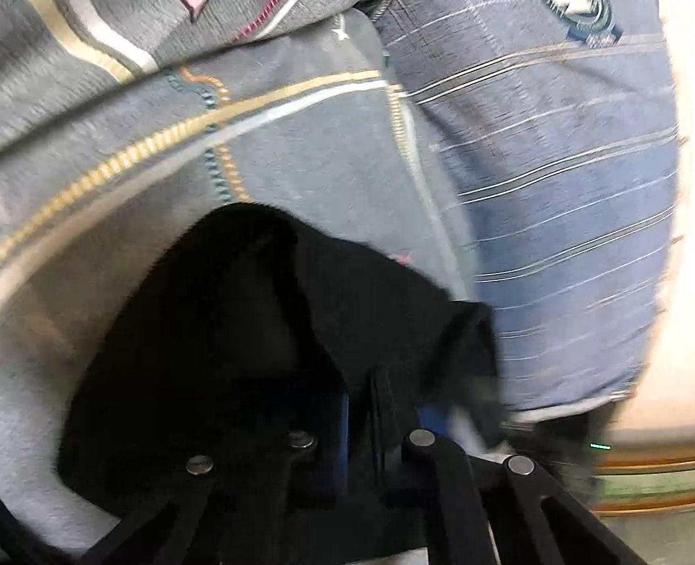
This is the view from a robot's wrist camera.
The image puts point (388, 195) at a depth of 0.242 m.
The estimated depth of point (449, 55) from the camera is 0.289 m.
Measured from the camera, point (231, 212) is 0.118 m away.
The Euclidean distance from point (254, 285) to point (449, 55) measures 0.349 m.
Along the camera's viewing axis, point (254, 285) is 0.119 m out.
From where the picture was taken, point (243, 51) is about 0.126 m away.
The camera is separated from point (278, 300) by 0.124 m.
The straight-line distance between point (243, 51) and point (231, 212) is 0.090 m.
